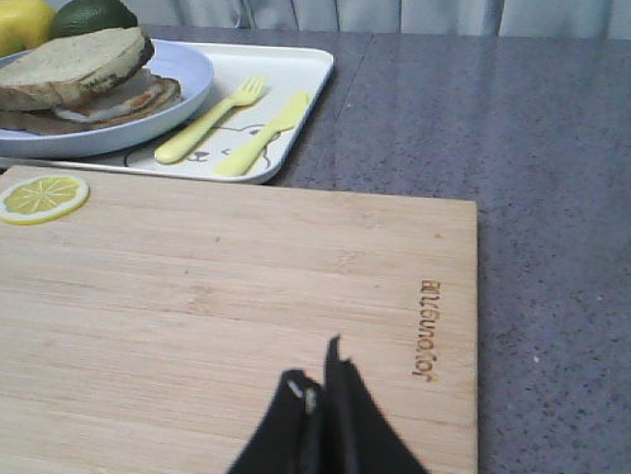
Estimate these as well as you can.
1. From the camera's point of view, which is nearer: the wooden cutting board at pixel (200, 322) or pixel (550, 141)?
The nearer one is the wooden cutting board at pixel (200, 322).
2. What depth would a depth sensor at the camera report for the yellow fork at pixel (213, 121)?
Approximately 20.6 inches.
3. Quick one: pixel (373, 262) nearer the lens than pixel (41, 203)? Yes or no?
yes
